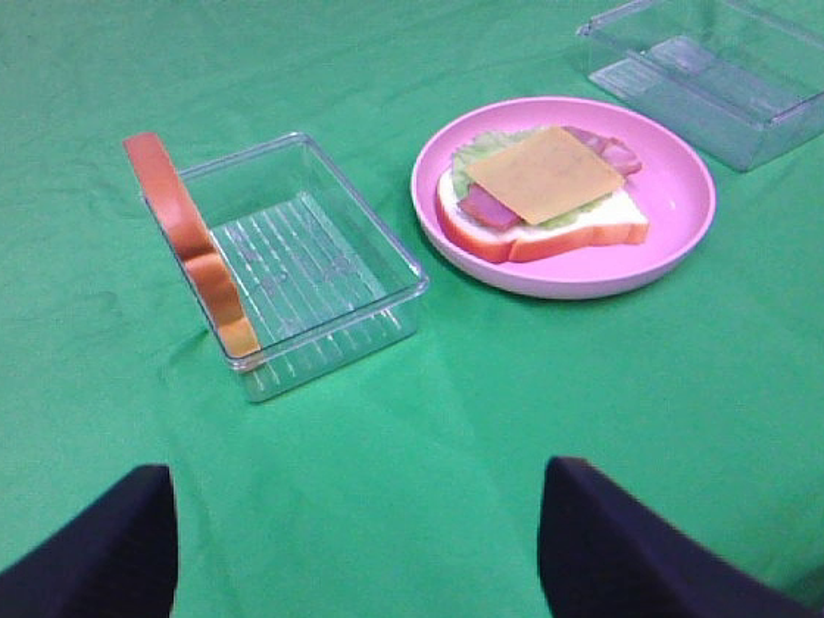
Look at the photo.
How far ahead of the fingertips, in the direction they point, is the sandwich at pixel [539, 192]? Around 407 mm.
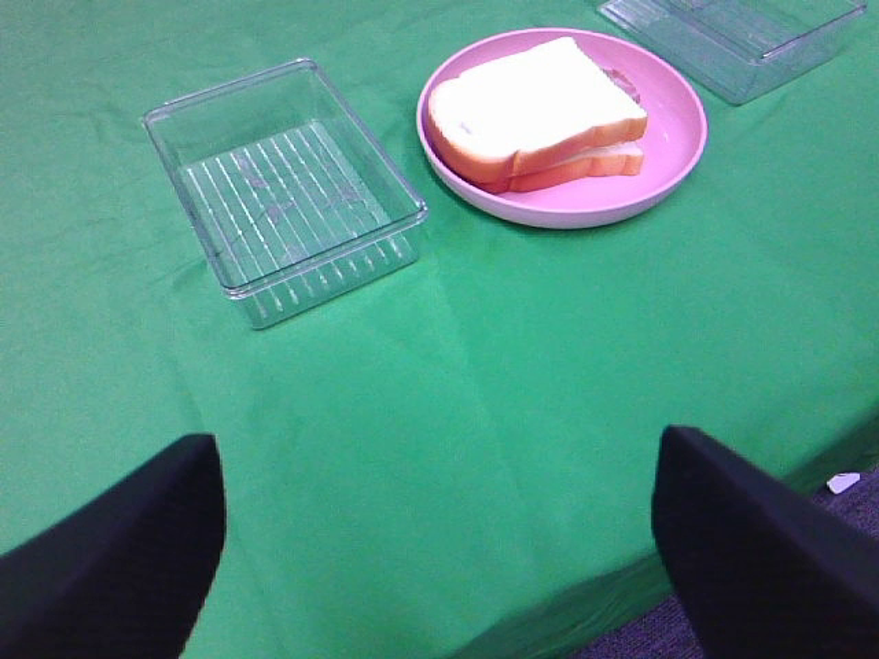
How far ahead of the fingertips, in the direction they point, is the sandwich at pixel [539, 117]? Around 374 mm.
